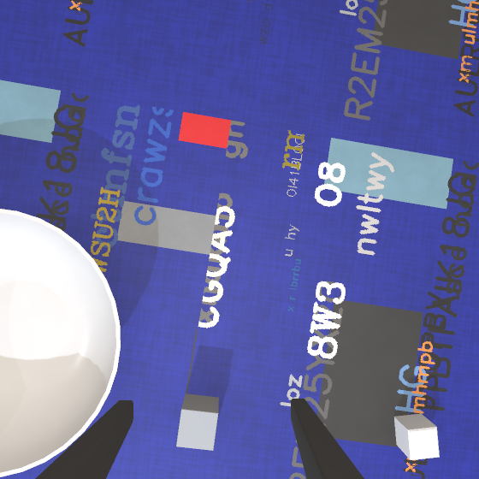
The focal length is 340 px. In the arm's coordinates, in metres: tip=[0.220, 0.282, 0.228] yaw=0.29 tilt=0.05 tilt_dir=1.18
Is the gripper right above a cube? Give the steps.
Cube: pixel (198, 422)
Where the gripper would land: (218, 321)
Gap right in the image ≈ -0.015 m
Gap up in the image ≈ -0.072 m
Image right, in the arm's axes = (cos(yaw), sin(yaw)) = (cos(0.29), sin(0.29)) = (0.958, 0.286)
Image up, in the arm's axes = (-sin(yaw), cos(yaw)) = (-0.286, 0.958)
Move = gap right × image right + gap up × image up = -0.015 × (0.958, 0.286) + (-0.072) × (-0.286, 0.958) = (0.006, -0.073) m
Goal = tip + move = (0.220, 0.282) + (0.006, -0.073) = (0.226, 0.209) m
Distance to move = √(0.006² + (-0.073)²) = 0.073 m
Lined up (within 0.02 m)? 0.073 ≥ 0.02, so no
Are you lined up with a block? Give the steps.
Block: pixel (416, 436)
Where the gripper would land: (218, 321)
Gap right in the image ≈ 0.163 m
Gap up in the image ≈ -0.090 m
Image right, in the arm's axes = (cos(yaw), sin(yaw)) = (cos(0.29), sin(0.29)) = (0.958, 0.286)
Image up, in the arm's axes = (-sin(yaw), cos(yaw)) = (-0.286, 0.958)
Move = gap right × image right + gap up × image up = 0.163 × (0.958, 0.286) + (-0.090) × (-0.286, 0.958) = (0.182, -0.040) m
Goal = tip + move = (0.220, 0.282) + (0.182, -0.040) = (0.402, 0.242) m
Distance to move = √(0.182² + (-0.040)²) = 0.186 m
Lined up (within 0.02 m)? 0.186 ≥ 0.02, so no
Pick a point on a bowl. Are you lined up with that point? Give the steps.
Bowl: pixel (50, 340)
Where the gripper would land: (218, 321)
Gap right in the image ≈ -0.141 m
Gap up in the image ≈ -0.014 m
Image right, in the arm's axes = (cos(yaw), sin(yaw)) = (cos(0.29), sin(0.29)) = (0.958, 0.286)
Image up, in the arm's axes = (-sin(yaw), cos(yaw)) = (-0.286, 0.958)
Move = gap right × image right + gap up × image up = -0.141 × (0.958, 0.286) + (-0.014) × (-0.286, 0.958) = (-0.131, -0.054) m
Goal = tip + move = (0.220, 0.282) + (-0.131, -0.054) = (0.089, 0.228) m
Distance to move = √((-0.131)² + (-0.054)²) = 0.142 m
Lined up (within 0.02 m)? 0.142 ≥ 0.02, so no
